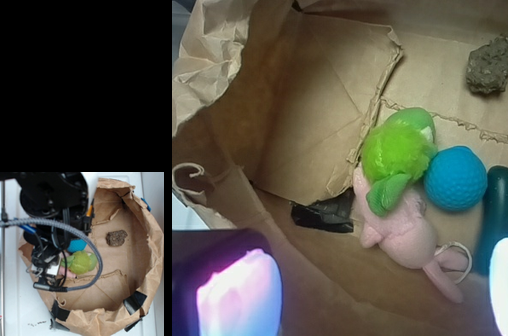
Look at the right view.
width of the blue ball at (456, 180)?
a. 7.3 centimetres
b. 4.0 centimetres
b.
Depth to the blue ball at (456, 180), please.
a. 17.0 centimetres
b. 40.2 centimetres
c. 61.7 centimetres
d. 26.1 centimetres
a.
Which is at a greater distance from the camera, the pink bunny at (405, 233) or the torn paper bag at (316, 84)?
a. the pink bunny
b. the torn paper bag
b.
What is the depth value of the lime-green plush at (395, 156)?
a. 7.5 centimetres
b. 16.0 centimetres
b.
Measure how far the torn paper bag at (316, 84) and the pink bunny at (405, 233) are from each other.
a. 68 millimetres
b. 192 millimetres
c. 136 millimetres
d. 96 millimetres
c.
